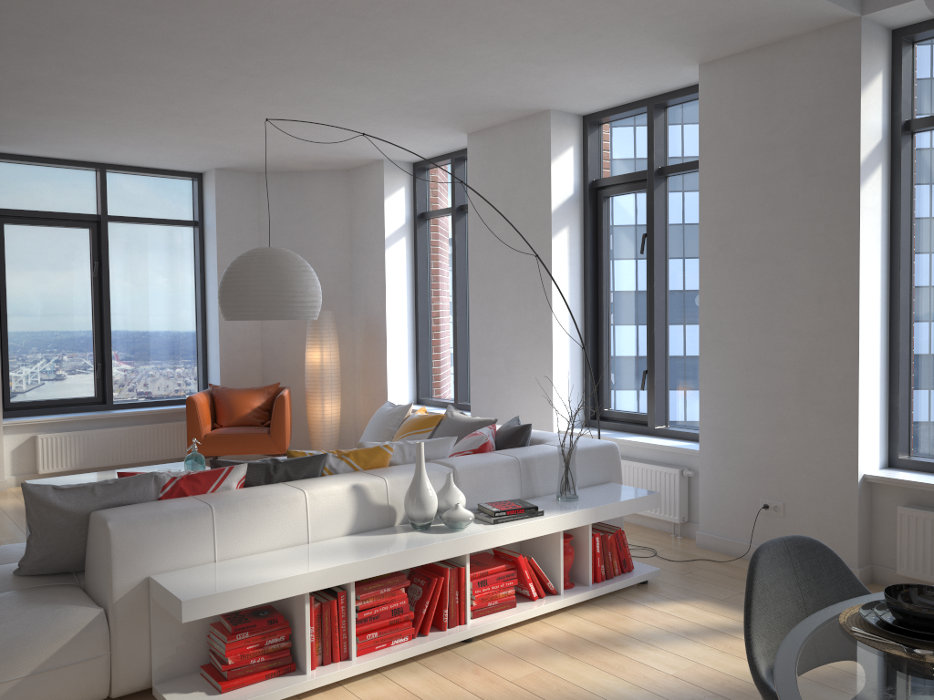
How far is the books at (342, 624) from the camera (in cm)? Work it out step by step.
Opposite edges: (331, 588), (348, 659)
Physical span ~ 30.3 cm
Span in pixels = sqrt((348 - 331)**2 + (659 - 588)**2) = 73 px
Focal length ~ 810 px
Distance = focal length * physical span / span in pixels = 810 * 30.3 / 73 = 336.2 cm
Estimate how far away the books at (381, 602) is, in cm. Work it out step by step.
Opposite edges: (355, 606), (407, 595)
Physical span ~ 22.7 cm
Span in pixels = sqrt((407 - 355)**2 + (606 - 595)**2) = 53 px
Distance = focal length * physical span / span in pixels = 810 * 22.7 / 53 = 346.9 cm
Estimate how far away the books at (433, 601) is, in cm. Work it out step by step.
Opposite edges: (425, 566), (427, 635)
Physical span ~ 30.6 cm
Span in pixels = sqrt((427 - 425)**2 + (635 - 566)**2) = 69 px
Distance = focal length * physical span / span in pixels = 810 * 30.6 / 69 = 359.2 cm
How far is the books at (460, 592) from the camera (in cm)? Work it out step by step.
Opposite edges: (452, 560), (458, 624)
Physical span ~ 29.8 cm
Span in pixels = sqrt((458 - 452)**2 + (624 - 560)**2) = 64 px
Distance = focal length * physical span / span in pixels = 810 * 29.8 / 64 = 377.2 cm
